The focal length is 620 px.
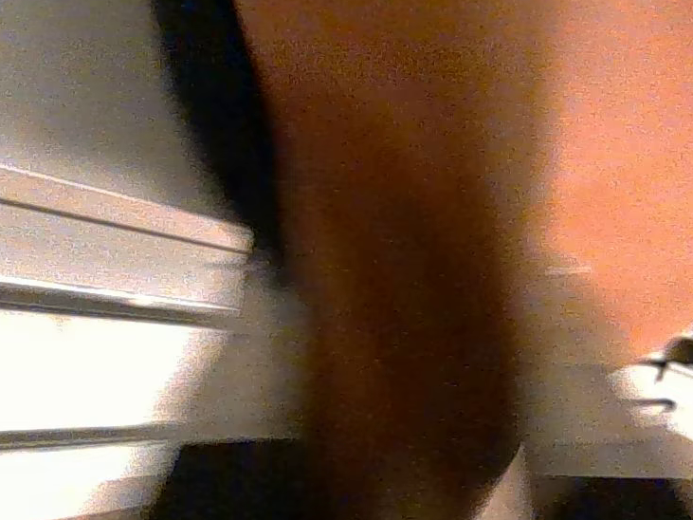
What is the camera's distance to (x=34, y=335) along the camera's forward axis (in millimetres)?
174

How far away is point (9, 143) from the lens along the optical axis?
0.497 ft

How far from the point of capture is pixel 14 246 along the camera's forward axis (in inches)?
6.25

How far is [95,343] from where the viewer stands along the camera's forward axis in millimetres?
188

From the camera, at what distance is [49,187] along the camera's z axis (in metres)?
0.163

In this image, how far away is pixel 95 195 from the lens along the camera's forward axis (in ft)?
0.565

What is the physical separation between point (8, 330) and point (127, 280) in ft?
0.117

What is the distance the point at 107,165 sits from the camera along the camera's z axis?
17.2 centimetres

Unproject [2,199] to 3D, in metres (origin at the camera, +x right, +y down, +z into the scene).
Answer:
(-0.089, -0.016, 0.156)

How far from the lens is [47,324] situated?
0.176 metres

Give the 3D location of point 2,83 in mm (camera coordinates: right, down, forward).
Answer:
(-82, -42, 144)

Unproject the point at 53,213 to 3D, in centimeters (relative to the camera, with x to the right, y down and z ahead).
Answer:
(-8.0, -1.3, 16.6)

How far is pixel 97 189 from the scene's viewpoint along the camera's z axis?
172 mm
